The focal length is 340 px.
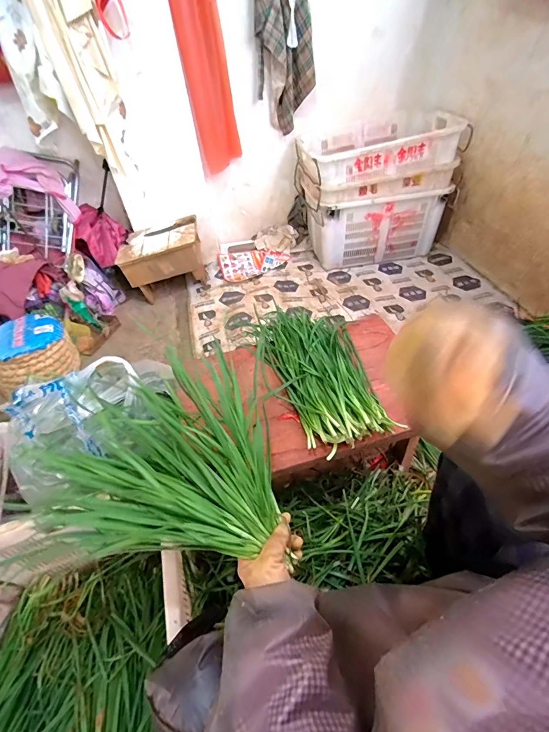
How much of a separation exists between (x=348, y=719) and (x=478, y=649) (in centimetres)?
18.4

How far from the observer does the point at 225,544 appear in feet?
1.447

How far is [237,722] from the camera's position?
34.0 cm

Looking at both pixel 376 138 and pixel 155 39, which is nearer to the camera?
pixel 155 39

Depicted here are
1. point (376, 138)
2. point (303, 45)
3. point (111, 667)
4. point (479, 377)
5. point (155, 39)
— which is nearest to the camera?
point (479, 377)

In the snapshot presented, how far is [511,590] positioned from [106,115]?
1.631 metres

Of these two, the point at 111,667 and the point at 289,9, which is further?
the point at 289,9

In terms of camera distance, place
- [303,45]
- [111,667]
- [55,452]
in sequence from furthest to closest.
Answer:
[303,45], [55,452], [111,667]

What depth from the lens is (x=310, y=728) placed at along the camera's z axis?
0.326 meters

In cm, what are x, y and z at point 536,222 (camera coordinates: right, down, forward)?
(94.3, -51.8, 124.3)

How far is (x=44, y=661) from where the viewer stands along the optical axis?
0.639m

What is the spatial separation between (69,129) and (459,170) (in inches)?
62.75

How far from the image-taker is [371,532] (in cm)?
68.4

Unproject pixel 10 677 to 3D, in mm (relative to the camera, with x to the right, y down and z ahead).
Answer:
(-482, 569, 630)

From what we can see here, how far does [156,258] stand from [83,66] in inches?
25.13

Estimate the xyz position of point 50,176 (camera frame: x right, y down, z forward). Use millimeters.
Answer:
(-882, -747, 1357)

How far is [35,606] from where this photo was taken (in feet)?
2.387

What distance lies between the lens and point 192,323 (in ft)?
4.951

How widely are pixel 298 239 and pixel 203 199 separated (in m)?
0.509

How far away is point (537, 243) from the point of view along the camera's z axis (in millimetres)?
1275

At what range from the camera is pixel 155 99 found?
1.288m

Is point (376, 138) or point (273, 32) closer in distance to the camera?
point (273, 32)

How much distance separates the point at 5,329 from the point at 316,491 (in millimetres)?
1242
